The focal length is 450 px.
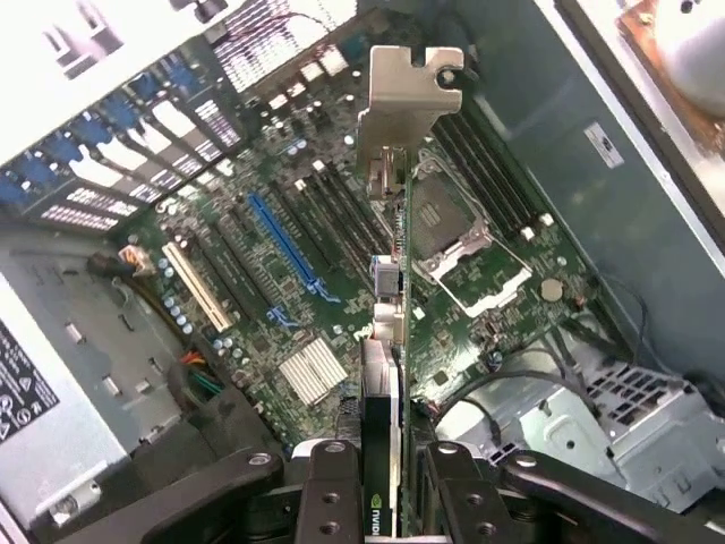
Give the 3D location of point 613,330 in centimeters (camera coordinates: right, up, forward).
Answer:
(23.0, -4.9, 40.5)

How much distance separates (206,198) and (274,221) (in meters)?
0.064

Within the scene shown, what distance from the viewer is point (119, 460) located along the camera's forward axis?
236mm

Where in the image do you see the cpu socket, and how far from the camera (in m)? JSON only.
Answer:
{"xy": [465, 244], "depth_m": 0.383}

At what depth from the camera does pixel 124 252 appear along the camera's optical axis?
35.8 cm

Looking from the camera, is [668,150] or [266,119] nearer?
[668,150]

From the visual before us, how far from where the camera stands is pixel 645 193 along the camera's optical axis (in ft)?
0.863

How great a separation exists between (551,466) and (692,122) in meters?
0.459

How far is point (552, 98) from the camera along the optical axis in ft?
0.963

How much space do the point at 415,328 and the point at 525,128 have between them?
0.185 metres

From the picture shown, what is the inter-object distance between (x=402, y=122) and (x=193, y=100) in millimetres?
203

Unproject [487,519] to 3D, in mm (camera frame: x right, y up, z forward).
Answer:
(21, -41, 75)

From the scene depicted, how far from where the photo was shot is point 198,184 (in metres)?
0.383

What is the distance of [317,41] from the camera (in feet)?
1.148

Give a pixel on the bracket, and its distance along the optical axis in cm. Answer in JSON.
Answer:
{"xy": [409, 85], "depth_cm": 11.6}

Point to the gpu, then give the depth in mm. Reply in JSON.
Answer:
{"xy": [385, 385], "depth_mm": 139}

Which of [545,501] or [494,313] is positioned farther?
[494,313]

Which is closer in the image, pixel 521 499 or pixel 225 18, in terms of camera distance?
pixel 521 499

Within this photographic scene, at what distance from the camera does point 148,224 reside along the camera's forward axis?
1.253 feet

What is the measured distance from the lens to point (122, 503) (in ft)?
0.772
